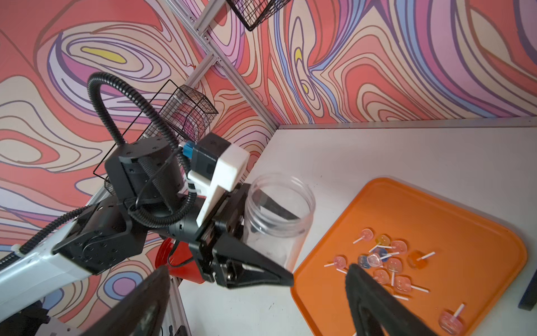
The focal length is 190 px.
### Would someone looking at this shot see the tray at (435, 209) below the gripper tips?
No.

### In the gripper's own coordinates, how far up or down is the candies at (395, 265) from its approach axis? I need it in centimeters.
The gripper should go 19.6 cm down.

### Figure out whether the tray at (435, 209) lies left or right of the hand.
Pretty sure it's right.

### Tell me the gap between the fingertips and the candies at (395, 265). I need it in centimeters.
The candies at (395, 265) is 34.2 cm away.

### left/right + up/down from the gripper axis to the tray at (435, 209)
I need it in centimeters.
It's 30.7 cm right and 12.0 cm down in the gripper's frame.

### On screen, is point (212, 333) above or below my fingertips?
Point (212, 333) appears below the fingertips in the 2D image.

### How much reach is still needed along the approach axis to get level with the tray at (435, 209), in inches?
Looks like 8.0 in.

